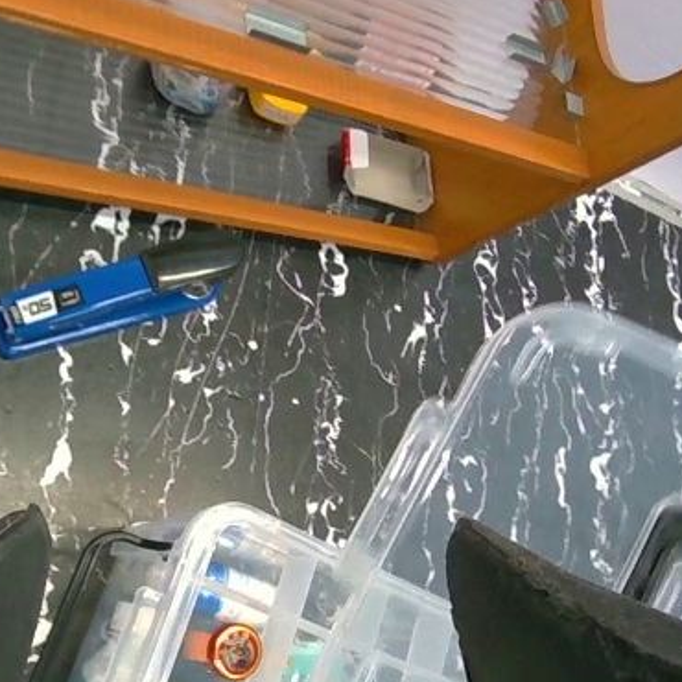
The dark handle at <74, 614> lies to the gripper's left.
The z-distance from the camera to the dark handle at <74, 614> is 408 mm.
